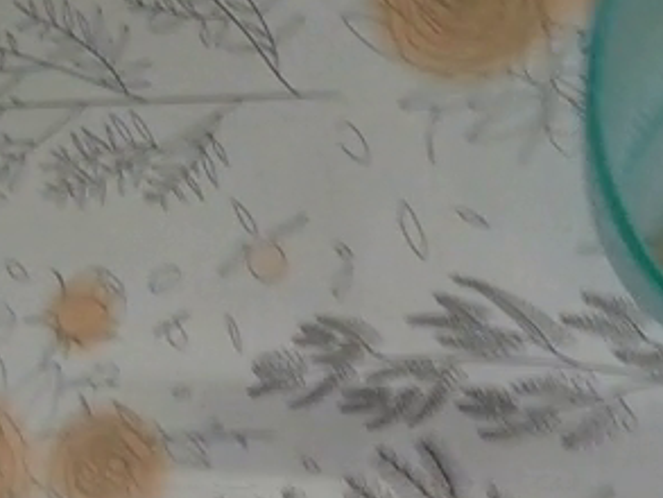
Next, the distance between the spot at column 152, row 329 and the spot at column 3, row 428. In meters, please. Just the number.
0.048

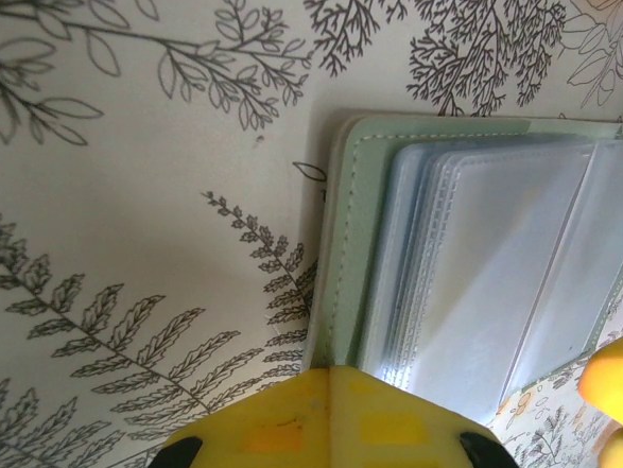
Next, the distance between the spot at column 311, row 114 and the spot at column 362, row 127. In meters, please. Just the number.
0.009

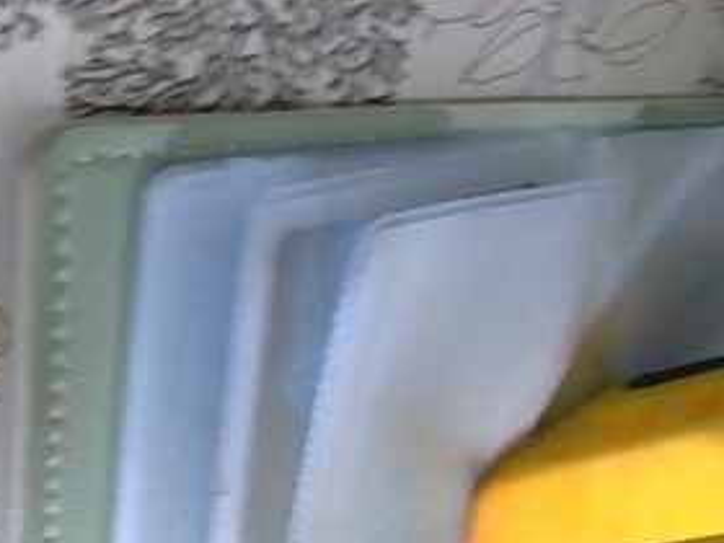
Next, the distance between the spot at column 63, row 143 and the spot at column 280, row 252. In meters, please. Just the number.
0.031

